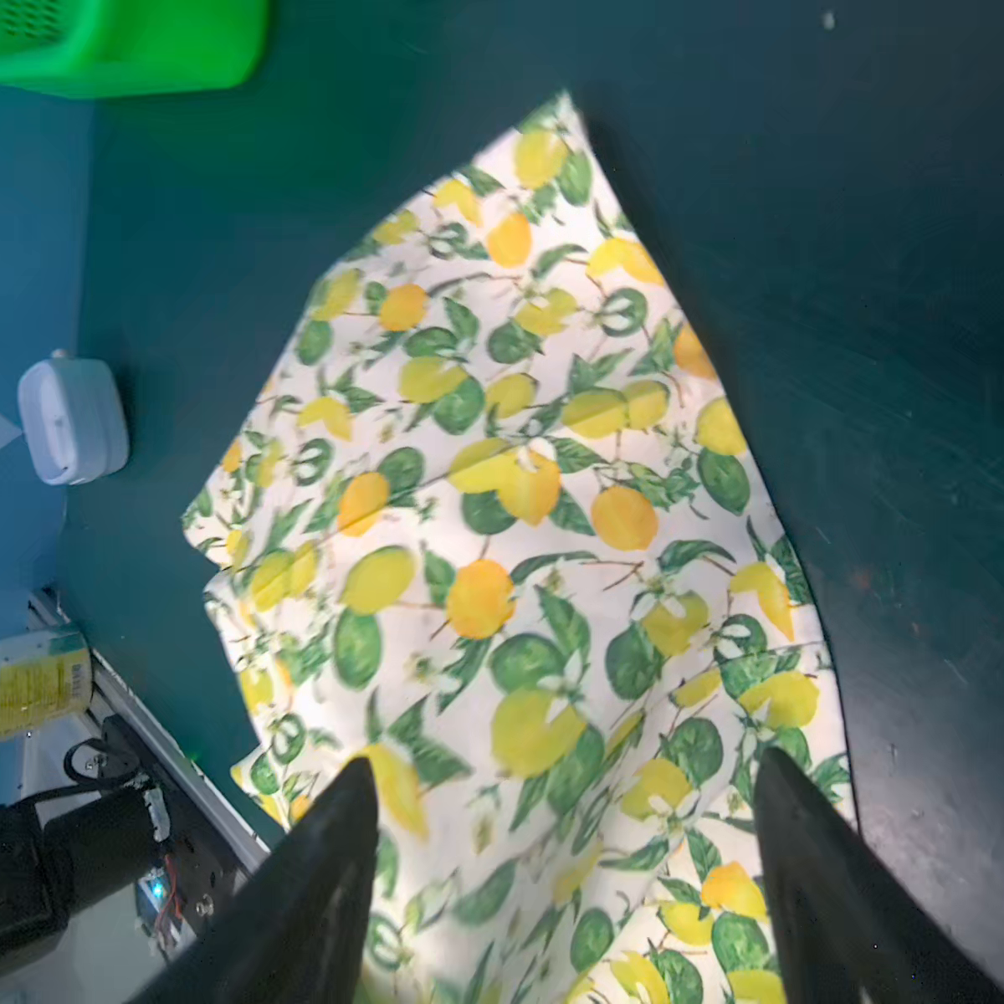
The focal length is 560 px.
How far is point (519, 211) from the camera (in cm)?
23.4
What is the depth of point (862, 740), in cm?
18.5
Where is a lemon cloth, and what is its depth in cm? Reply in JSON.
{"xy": [508, 597], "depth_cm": 17.5}
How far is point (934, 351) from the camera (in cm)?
17.3
